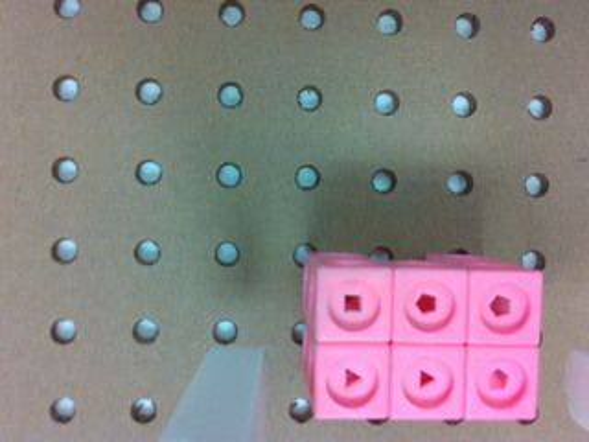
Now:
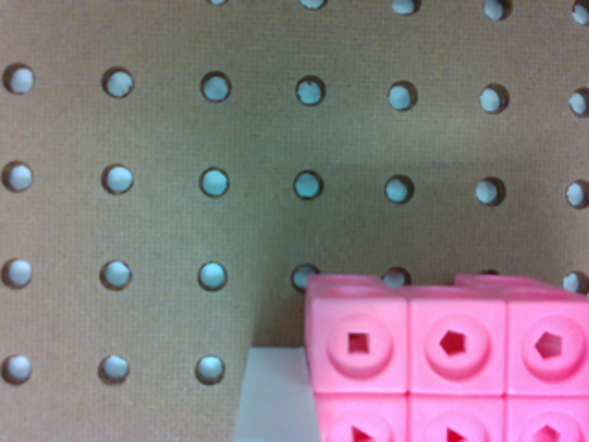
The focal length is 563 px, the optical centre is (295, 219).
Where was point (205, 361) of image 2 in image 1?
[221, 325]
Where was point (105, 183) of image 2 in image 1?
[138, 175]
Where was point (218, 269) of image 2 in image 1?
[231, 248]
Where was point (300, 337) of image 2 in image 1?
[300, 305]
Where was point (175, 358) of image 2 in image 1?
[196, 321]
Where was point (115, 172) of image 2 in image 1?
[146, 166]
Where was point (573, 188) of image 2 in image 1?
[531, 180]
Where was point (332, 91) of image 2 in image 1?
[327, 98]
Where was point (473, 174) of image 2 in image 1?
[446, 168]
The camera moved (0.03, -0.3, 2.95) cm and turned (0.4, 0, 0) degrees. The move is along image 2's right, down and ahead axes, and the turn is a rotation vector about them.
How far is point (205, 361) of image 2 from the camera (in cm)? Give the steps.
In image 1: (221, 325)
Lens distortion: small
Without the rotation = (221, 325) rotated by (-0.4, 0, 0) degrees = (221, 329)
Shift in y = 329 − 361 = -32 px
Pixels from centre = 329 − 219 = 110 px
Depth = (focal length × move down − pixels from centre × move ahead) / shift = (563 × (-0.3) − 110 × 2.95) / (-32) = (-168.9 − 324.5) / (-32) = -493.4 / (-32) = 15.4 cm
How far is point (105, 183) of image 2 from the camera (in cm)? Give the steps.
In image 1: (138, 175)
Lens distortion: small
Without the rotation = (138, 175) rotated by (-0.4, 0, 0) degrees = (138, 179)
Shift in x = 138 − 105 = 33 px
Pixels from centre = 138 − 295 = -157 px
Depth = (focal length × move right − pixels from centre × move ahead) / shift = (563 × 0.03 − (-157) × 2.95) / 33 = (16.89 − (-463.15)) / 33 = 480.04 / 33 = 14.5 cm
